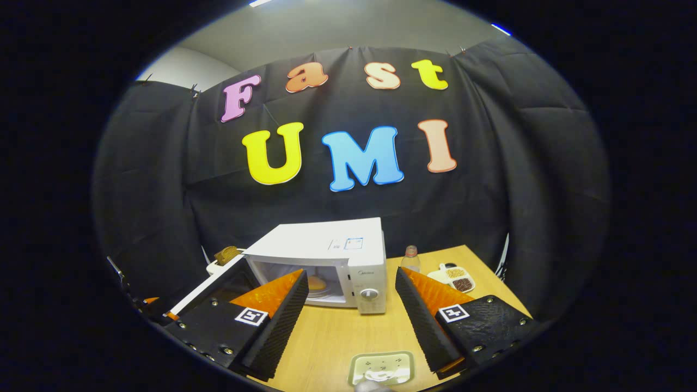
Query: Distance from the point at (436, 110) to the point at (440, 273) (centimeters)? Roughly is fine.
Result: approx. 83 centimeters
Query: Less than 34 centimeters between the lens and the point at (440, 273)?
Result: no
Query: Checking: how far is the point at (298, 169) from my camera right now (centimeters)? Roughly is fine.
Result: approx. 74 centimeters
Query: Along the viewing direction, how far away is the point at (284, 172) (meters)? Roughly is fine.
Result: approx. 0.74 meters
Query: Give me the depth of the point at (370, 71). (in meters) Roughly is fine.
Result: approx. 0.65 meters
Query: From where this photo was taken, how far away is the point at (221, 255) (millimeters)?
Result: approx. 506 millimeters
